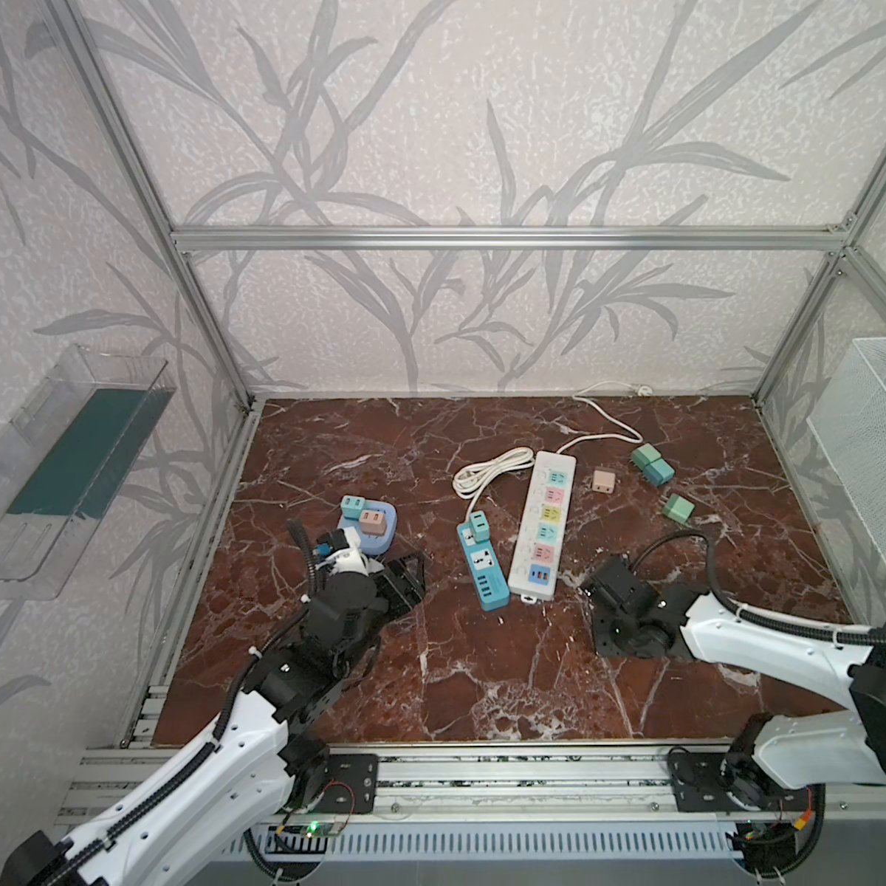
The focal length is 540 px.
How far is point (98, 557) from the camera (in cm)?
81.5
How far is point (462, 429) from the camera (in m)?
1.192
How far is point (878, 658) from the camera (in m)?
0.472
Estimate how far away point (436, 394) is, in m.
1.282
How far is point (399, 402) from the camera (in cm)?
125.8
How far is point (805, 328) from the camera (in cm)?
111.0
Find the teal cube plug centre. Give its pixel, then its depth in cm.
(352, 506), 97.2 cm
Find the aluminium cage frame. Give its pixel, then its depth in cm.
(179, 240), 96.4 cm
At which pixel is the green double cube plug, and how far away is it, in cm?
(653, 466), 109.0 cm
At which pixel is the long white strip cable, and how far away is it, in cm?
(575, 398), 123.1 cm
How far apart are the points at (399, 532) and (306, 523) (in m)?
0.178
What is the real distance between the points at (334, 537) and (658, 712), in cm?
55.3
